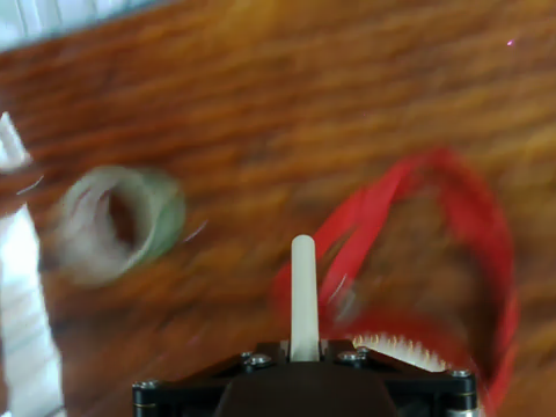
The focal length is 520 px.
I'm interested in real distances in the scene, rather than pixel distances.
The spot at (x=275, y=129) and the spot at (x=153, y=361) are 24 cm apart.
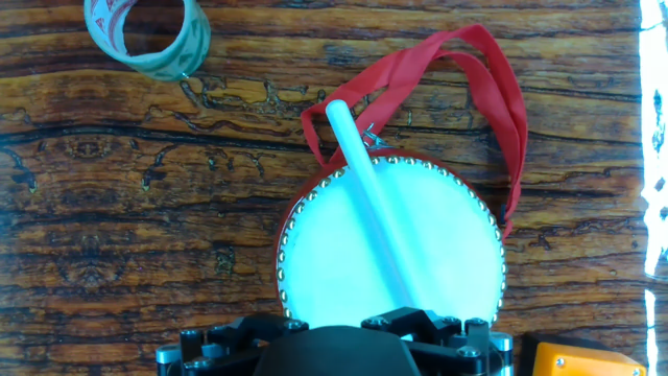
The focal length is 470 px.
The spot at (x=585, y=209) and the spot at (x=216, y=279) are 36 cm apart.
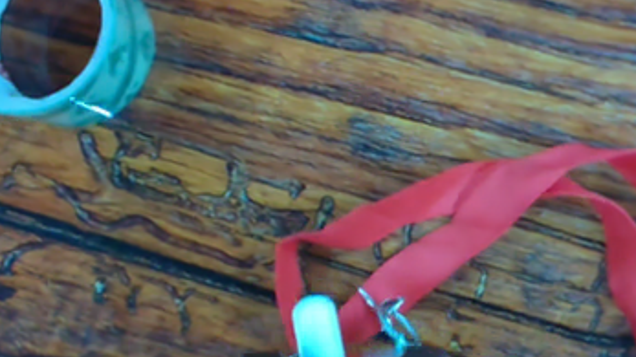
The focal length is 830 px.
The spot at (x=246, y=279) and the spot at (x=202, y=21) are 13 cm apart.
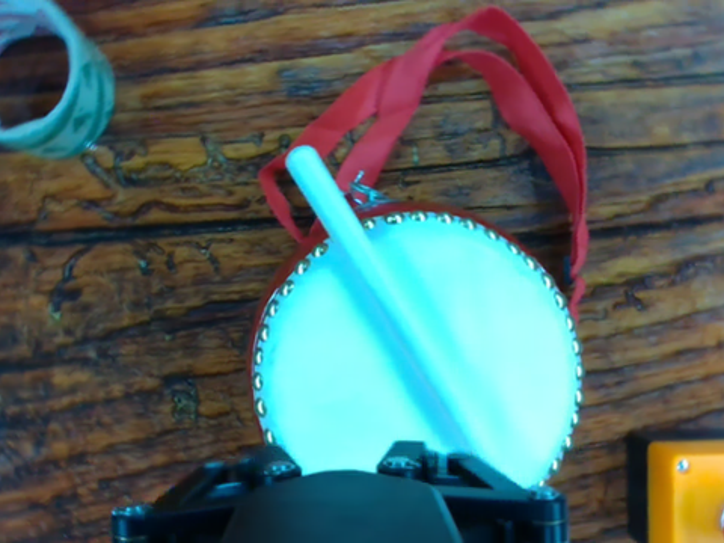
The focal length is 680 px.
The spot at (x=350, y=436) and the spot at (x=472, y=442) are 6 cm apart.
